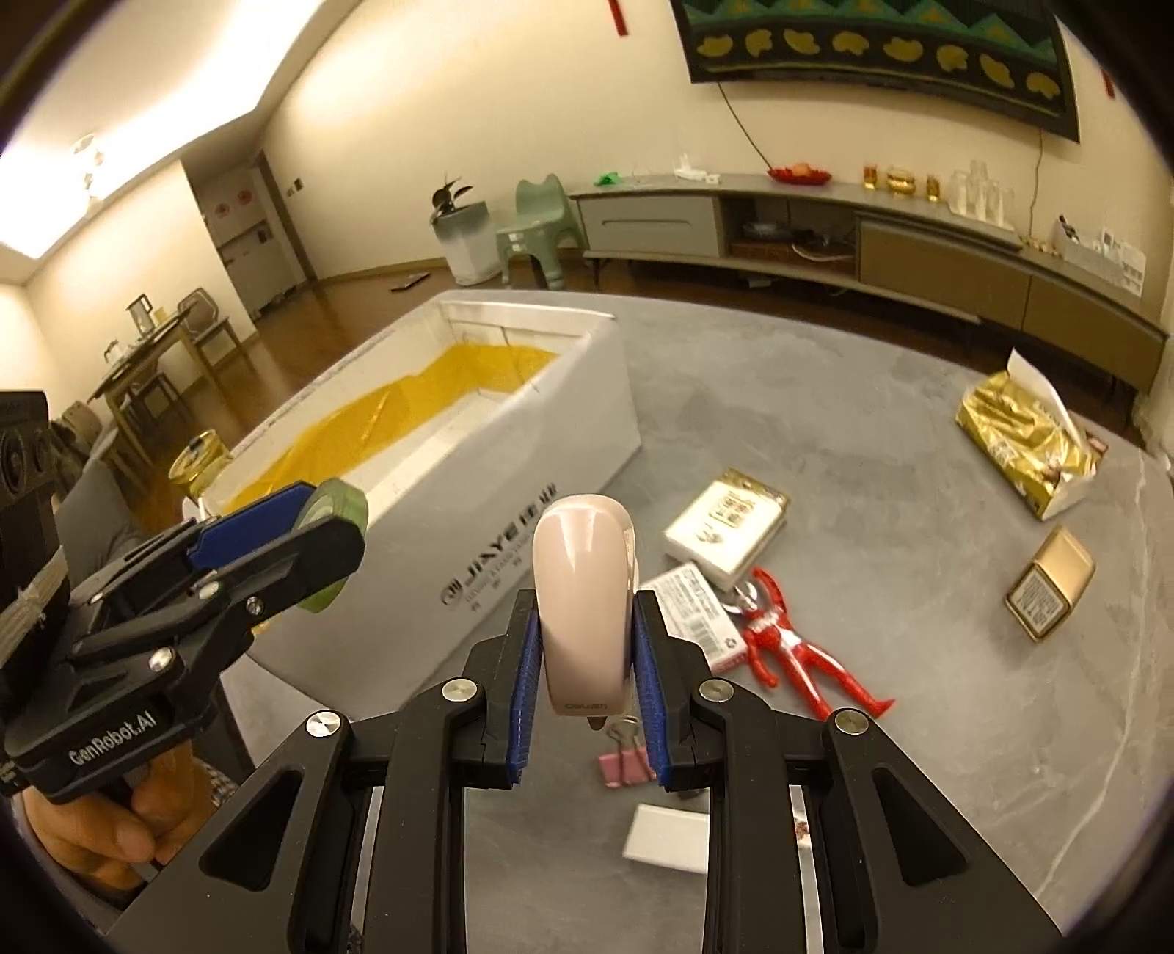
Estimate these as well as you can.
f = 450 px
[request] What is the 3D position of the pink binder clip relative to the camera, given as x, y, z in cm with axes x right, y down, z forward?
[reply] 2.4, 14.0, 19.7
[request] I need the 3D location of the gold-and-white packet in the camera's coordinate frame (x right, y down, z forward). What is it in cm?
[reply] 9.1, 2.2, 27.0
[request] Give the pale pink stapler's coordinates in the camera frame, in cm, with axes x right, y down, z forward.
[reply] 0.1, 2.9, 10.5
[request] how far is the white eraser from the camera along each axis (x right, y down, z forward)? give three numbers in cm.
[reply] 4.2, 15.9, 15.7
